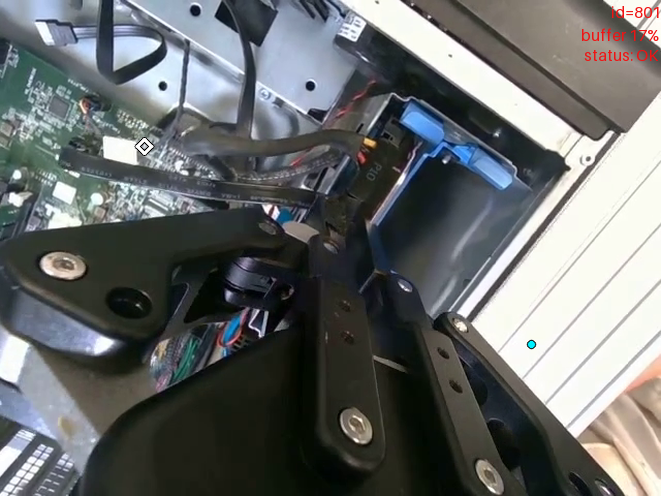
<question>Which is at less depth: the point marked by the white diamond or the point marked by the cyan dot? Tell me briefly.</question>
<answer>The closer one is the point marked by the white diamond.</answer>
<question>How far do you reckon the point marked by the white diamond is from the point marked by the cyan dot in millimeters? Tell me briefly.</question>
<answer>Somewhere around 361 mm.</answer>
